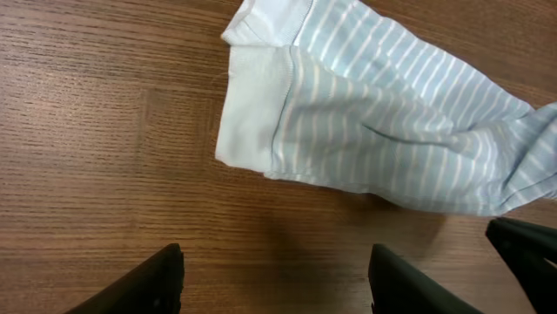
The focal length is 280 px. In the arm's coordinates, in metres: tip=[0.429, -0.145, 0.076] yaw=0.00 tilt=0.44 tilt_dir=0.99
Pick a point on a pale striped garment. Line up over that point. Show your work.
Pale striped garment: at (362, 114)
Going straight down, the gripper lands at: (243, 197)
Offset right in the picture: about 0.077 m
Offset up in the picture: about 0.054 m
Picture right, in the arm's axes = (cos(yaw), sin(yaw)) = (cos(0.00), sin(0.00)) = (1.000, 0.000)
Picture up, in the arm's axes = (-sin(yaw), cos(yaw)) = (0.000, 1.000)
Move = offset right * picture right + offset up * picture up = 0.077 * (1.000, 0.000) + 0.054 * (0.000, 1.000) = (0.077, 0.054) m
Goal = tip + move = (0.429, -0.145) + (0.077, 0.054) = (0.506, -0.091) m
Distance to move = sqrt(0.077^2 + 0.054^2) = 0.094 m
Already lined up (within 0.02 m)? 0.094 >= 0.02, so no
